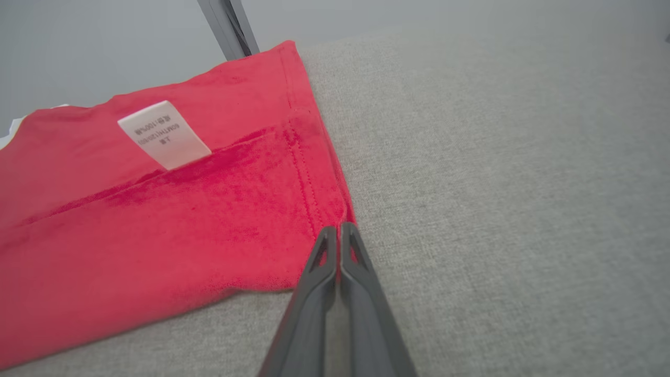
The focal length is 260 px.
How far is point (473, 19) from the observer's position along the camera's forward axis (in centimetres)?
21.2

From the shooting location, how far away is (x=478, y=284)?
93 mm

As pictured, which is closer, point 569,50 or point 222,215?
point 222,215

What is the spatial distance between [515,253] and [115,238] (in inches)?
7.08

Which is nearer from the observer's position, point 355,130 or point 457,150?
point 457,150

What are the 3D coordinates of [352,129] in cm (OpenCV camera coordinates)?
(1.0, -4.6, 15.2)

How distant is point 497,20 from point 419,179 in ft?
0.603

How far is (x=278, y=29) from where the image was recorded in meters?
0.461

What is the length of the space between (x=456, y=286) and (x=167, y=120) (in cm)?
13.7

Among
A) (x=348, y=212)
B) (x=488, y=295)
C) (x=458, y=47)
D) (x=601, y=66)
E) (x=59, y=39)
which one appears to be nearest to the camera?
(x=488, y=295)

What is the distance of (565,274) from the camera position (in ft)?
0.293

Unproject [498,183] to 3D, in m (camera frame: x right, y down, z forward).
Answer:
(0.074, -0.011, 0.115)

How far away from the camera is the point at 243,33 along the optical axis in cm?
46.2

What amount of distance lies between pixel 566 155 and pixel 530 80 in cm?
6.3

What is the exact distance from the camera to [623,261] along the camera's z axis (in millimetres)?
87

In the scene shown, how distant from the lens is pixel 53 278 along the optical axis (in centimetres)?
11.7

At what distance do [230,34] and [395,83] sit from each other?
436 mm

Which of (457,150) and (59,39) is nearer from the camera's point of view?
(457,150)

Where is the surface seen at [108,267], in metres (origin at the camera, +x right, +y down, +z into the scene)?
(-0.104, 0.028, 0.116)

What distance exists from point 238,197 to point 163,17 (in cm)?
50.3

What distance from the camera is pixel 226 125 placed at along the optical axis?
169 mm

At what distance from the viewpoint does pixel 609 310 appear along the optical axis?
0.080 m

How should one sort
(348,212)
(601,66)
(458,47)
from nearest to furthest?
1. (348,212)
2. (601,66)
3. (458,47)
